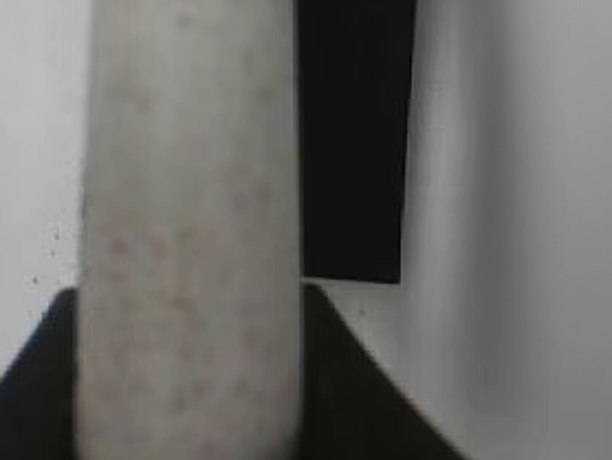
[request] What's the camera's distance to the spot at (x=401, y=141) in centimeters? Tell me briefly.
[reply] It's about 28.4 centimeters away.
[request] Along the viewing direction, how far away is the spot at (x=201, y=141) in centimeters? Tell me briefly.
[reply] 7.4 centimeters or so.
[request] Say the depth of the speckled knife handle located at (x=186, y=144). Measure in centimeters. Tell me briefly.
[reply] 7.3 centimeters.
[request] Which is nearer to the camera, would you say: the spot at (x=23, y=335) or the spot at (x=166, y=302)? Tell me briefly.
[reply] The spot at (x=166, y=302) sits closer.
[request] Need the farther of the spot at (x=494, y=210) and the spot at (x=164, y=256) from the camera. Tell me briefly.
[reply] It's the spot at (x=494, y=210).
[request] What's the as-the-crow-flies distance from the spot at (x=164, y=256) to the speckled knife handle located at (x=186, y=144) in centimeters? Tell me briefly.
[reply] About 0.8 centimeters.
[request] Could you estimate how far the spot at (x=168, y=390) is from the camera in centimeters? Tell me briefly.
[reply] 7.8 centimeters, roughly.
